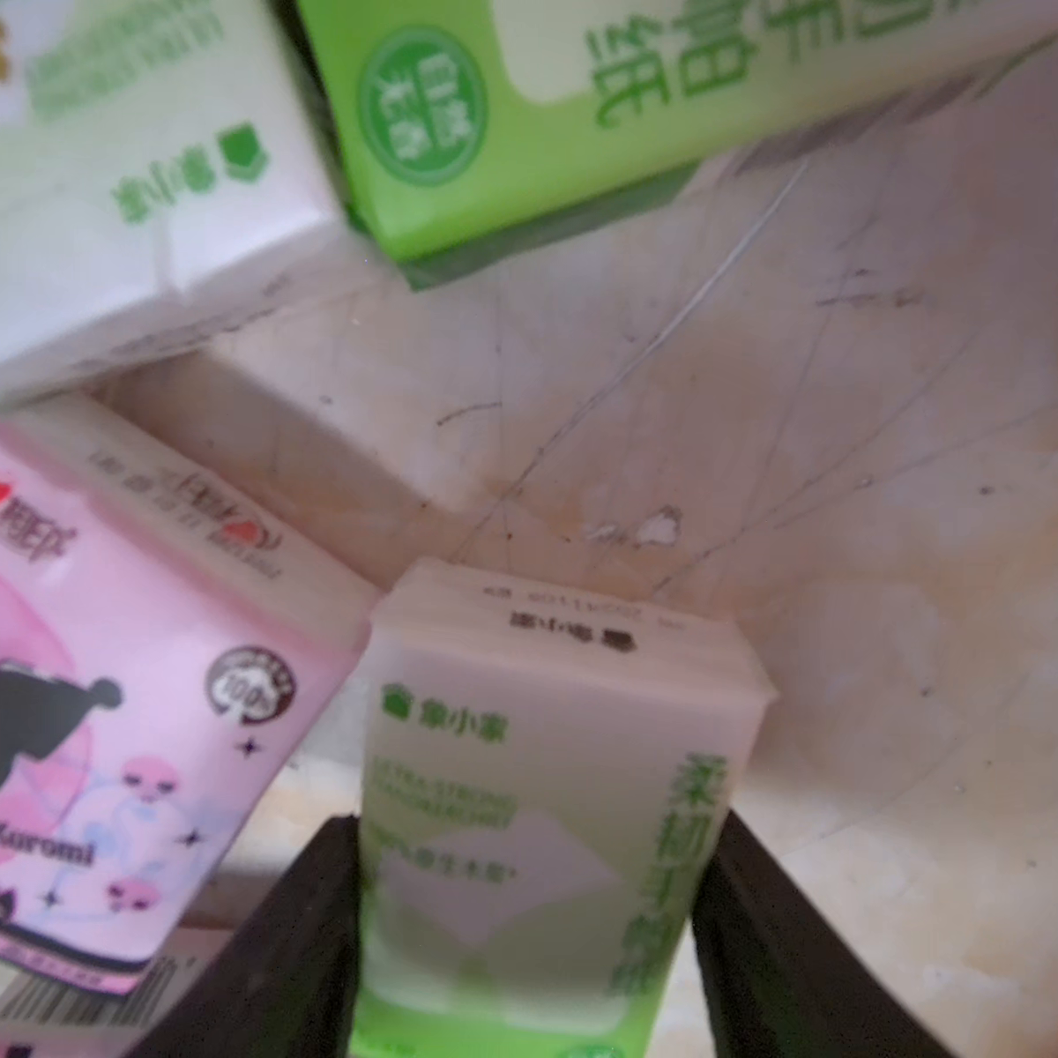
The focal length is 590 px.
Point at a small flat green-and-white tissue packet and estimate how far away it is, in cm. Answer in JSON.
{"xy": [547, 733], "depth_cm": 7.2}
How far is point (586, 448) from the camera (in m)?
0.094
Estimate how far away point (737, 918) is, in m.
0.075
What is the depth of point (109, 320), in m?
0.066
